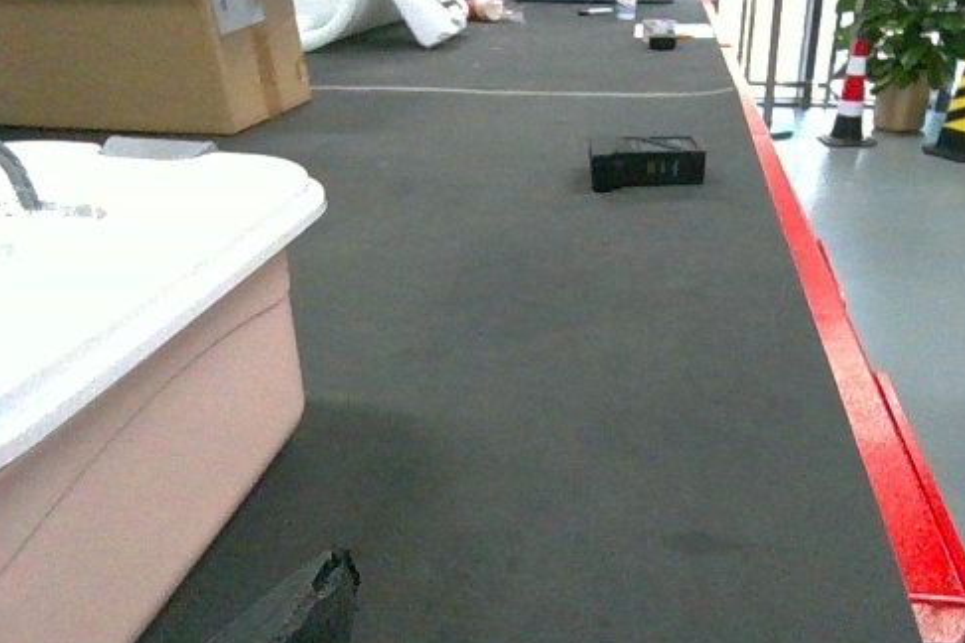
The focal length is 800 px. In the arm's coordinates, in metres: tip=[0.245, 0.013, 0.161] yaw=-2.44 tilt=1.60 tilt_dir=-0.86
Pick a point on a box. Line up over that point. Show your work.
Box: pixel (108, 477)
Spot straight below the gripper: below the picture
Gap right in the picture ≈ -0.201 m
Gap up in the picture ≈ 0.174 m
Picture right, in the arm's axes = (cos(yaw), sin(yaw)) = (cos(-2.44), sin(-2.44)) = (-0.764, -0.645)
Picture up, in the arm's axes = (-sin(yaw), cos(yaw)) = (0.645, -0.764)
Move = gap right × picture right + gap up × picture up = -0.201 × (-0.764, -0.645) + 0.174 × (0.645, -0.764) = (0.266, -0.003) m
Target = tip + move = (0.245, 0.013) + (0.266, -0.003) = (0.511, 0.010) m
Length of the move = √(0.266² + (-0.003)²) = 0.266 m
Lined up before moving (within 0.02 m)? 0.266 ≥ 0.02, so no
